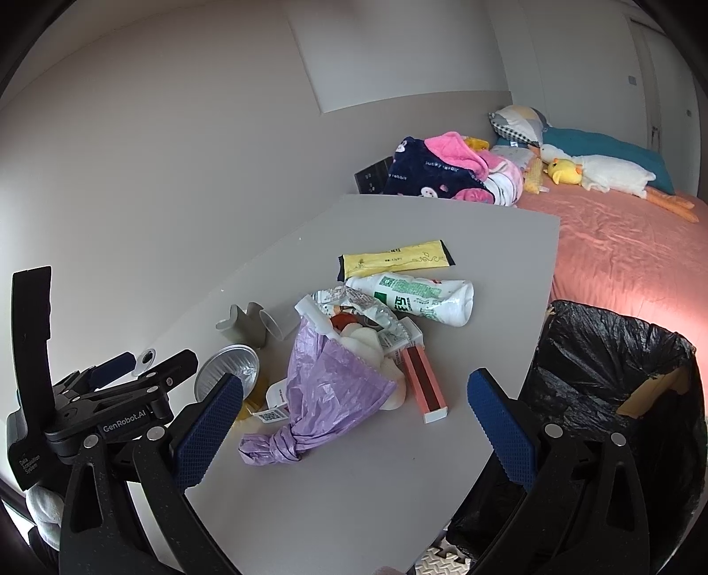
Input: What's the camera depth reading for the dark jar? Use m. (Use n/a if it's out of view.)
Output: n/a
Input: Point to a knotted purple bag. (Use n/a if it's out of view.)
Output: (x=327, y=385)
